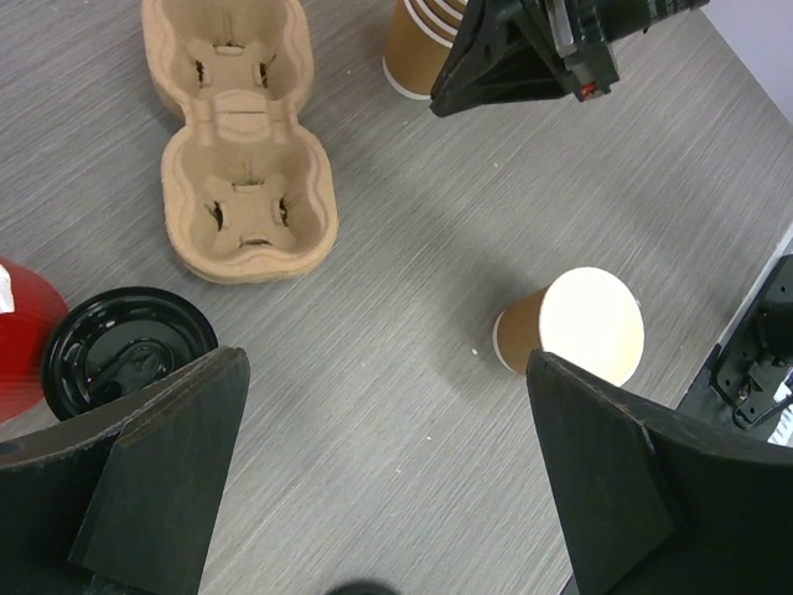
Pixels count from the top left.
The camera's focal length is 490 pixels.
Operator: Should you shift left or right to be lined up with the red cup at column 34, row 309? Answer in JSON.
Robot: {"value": "left"}
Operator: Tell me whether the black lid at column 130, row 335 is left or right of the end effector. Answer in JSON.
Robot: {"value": "left"}
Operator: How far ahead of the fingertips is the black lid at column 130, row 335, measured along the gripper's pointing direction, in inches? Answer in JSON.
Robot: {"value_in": 3.3}
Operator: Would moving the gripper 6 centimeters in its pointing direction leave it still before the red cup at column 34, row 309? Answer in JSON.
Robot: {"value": true}
